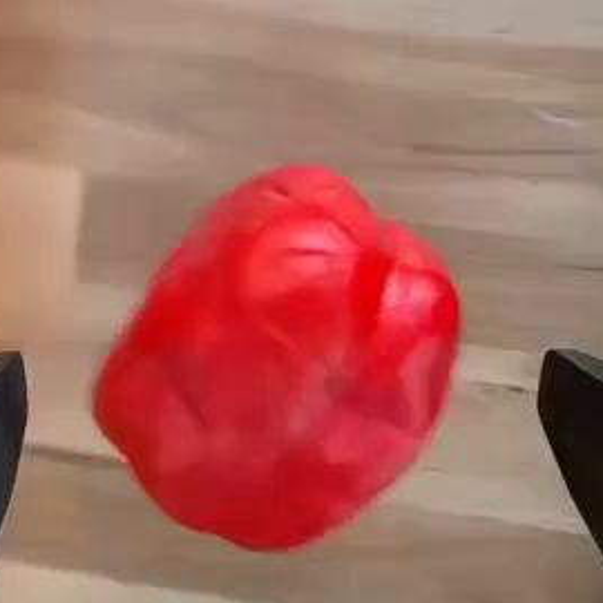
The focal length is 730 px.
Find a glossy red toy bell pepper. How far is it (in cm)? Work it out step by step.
Pixel: (280, 356)
Opposite edges: (165, 514), (397, 224)
Size in the image = sqrt((397 - 165)^2 + (514 - 224)^2) = 371 px
Actual size ≈ 7.9 cm
Distance from the camera = focal length * actual size / size in the image = 730 * 7.9 / 371 = 15.5 cm
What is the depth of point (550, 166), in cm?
19.9
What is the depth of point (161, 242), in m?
0.211
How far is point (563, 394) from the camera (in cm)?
10.1
